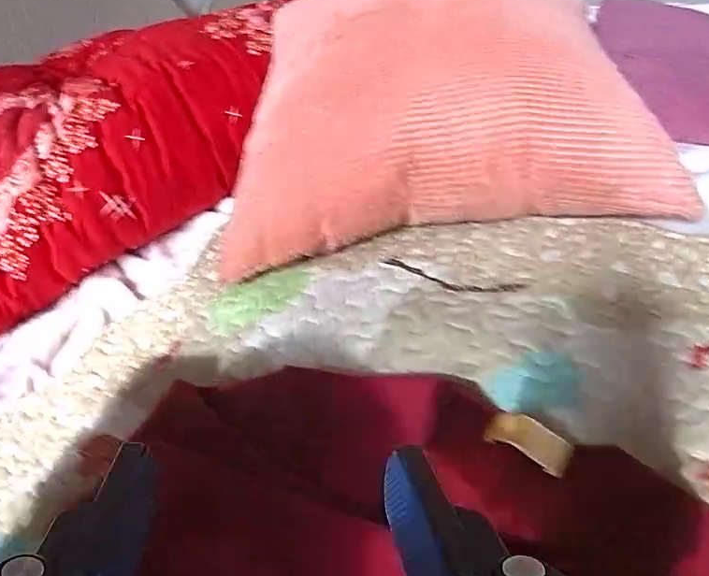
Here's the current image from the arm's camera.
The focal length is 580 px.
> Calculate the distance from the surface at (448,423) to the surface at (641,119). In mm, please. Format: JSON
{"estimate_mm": 277}
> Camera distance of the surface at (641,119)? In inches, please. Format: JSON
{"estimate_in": 15.5}
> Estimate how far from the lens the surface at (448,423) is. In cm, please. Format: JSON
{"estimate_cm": 31.3}
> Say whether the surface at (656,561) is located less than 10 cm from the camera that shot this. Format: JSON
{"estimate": false}
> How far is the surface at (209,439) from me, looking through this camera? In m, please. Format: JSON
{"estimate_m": 0.330}
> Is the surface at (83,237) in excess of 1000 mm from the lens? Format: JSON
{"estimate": false}
